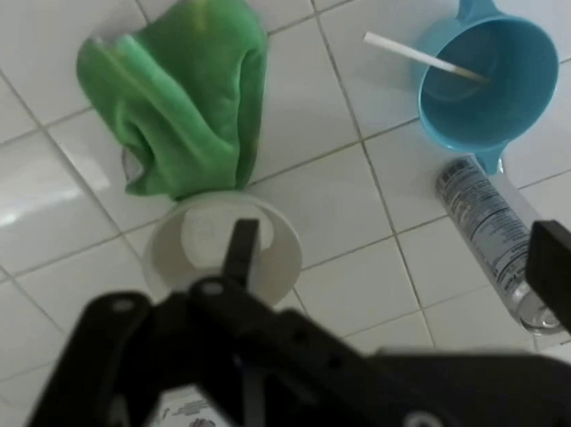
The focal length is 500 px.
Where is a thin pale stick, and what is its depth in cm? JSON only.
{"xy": [421, 57], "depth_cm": 34.3}
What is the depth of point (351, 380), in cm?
7.9
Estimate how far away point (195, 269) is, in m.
0.447
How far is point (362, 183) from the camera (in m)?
0.444
